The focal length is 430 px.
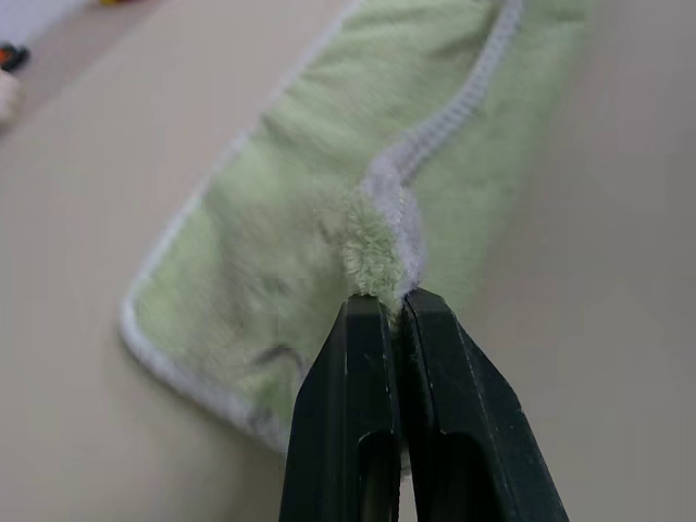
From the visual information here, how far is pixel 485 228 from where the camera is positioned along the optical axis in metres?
0.159

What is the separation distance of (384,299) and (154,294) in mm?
148

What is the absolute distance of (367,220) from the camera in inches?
3.80

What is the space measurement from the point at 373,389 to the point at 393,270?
32 millimetres

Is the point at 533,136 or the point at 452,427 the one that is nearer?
the point at 452,427

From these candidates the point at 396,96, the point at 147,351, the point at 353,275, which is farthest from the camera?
the point at 396,96

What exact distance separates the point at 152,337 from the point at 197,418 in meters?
0.047

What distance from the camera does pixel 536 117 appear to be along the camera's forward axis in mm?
192

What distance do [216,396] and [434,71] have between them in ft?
0.645

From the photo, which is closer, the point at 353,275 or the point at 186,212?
the point at 353,275

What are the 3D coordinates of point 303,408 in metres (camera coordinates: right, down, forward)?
(-0.007, 0.022, 0.064)

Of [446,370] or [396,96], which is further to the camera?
[396,96]

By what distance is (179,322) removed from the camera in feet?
0.600

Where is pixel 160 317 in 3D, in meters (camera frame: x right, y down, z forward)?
(-0.083, 0.024, 0.188)

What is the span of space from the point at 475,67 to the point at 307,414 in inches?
8.02

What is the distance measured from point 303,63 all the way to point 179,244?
142mm

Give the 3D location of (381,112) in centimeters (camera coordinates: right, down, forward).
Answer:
(1.7, -7.9, 22.2)

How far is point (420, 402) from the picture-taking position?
0.064 m

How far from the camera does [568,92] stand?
19.8cm

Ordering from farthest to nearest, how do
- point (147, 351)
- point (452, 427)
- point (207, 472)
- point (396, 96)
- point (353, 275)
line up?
point (396, 96) > point (147, 351) > point (207, 472) > point (353, 275) > point (452, 427)

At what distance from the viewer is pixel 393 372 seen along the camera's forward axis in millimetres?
66

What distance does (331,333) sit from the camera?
0.250 feet

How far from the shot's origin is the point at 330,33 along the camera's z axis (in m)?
0.279
